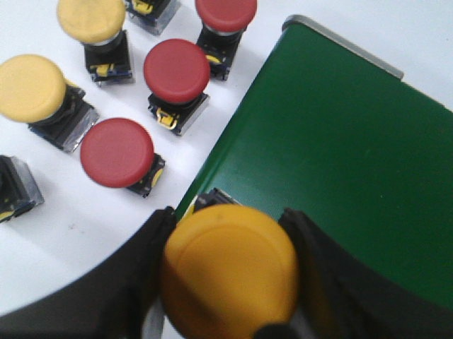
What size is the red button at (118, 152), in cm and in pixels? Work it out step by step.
Real size ≈ 3.7 cm
Edge pixels: (81, 152), (153, 152)
Apparent size = 153 - 81 = 72 px
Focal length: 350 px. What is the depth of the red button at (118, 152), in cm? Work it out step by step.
Depth = focal length * real size / apparent size = 350 * 3.7 / 72 = 18.0 cm
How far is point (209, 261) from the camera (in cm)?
9.5
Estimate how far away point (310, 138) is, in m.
0.20
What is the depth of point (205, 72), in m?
0.20
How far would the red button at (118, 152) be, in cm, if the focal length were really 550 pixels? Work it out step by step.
Depth = focal length * real size / apparent size = 550 * 3.7 / 72 = 28.3 cm
